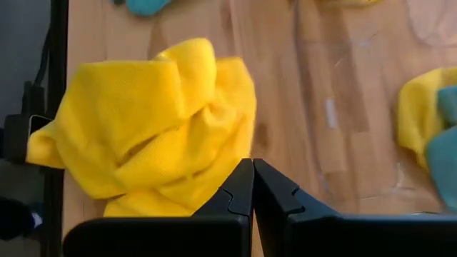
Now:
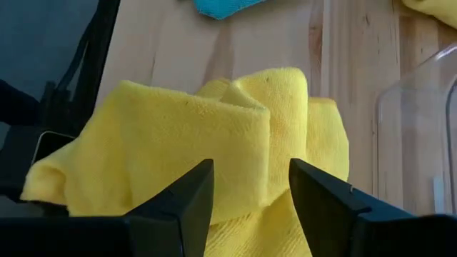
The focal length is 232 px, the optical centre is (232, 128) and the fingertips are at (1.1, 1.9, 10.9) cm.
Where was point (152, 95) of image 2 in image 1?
[103, 66]
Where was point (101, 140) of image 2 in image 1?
[75, 105]
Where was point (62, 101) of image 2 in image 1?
[39, 96]
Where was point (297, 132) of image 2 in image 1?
[206, 77]
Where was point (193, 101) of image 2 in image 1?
[129, 64]
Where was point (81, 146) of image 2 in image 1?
[62, 113]
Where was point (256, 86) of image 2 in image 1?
[174, 52]
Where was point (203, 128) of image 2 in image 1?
[137, 79]
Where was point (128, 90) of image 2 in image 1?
[86, 66]
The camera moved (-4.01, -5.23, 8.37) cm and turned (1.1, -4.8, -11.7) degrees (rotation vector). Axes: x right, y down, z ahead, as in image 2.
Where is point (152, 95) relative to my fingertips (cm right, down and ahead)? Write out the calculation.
In image 1: (103, 66)
Lens distortion: small
With the camera's turn undone = (103, 66) rotated by (-1.1, 4.8, 11.7) degrees = (142, 51)
Shift in y = 51 - 95 = -44 px
Pixels from centre = 51 - 128 = -77 px
Depth = (focal length × move down - pixels from centre × move ahead) / shift = (232 × (-5.23) - (-77) × 8.37) / (-44) = (-1213.36 - (-644.49)) / (-44) = -568.87 / (-44) = 12.9 cm
Right of the camera = (x - centre x) × depth / focal length = (152 - 232) × 12.9 / 232 = -4.4 cm
Down from the camera = (y - centre y) × depth / focal length = (95 - 128) × 12.9 / 232 = -1.8 cm
Offset = (right, down, depth) - fingertips = (-4.4, -1.8, 12.9) - (1.1, 1.9, 10.9) = (-5.5, -3.7, 2.0) cm
Is that point where the fingertips would close? no
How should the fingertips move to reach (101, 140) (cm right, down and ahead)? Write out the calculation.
In image 1: (75, 105)
Lens distortion: small
With the camera's turn undone = (75, 105) rotated by (-1.1, 4.8, 11.7) degrees = (109, 83)
Shift in y = 83 - 140 = -57 px
Pixels from centre = 83 - 128 = -45 px
Depth = (focal length × move down - pixels from centre × move ahead) / shift = (232 × (-5.23) - (-45) × 8.37) / (-57) = (-1213.36 - (-376.65)) / (-57) = -836.71 / (-57) = 14.7 cm
Right of the camera ≈ -8.5 cm
Down from the camera ≈ 0.7 cm
Offset = (right, down, depth) - fingertips = (-8.5, 0.7, 14.7) - (1.1, 1.9, 10.9) = (-9.6, -1.2, 3.8) cm
Is that point where the fingertips would close? no
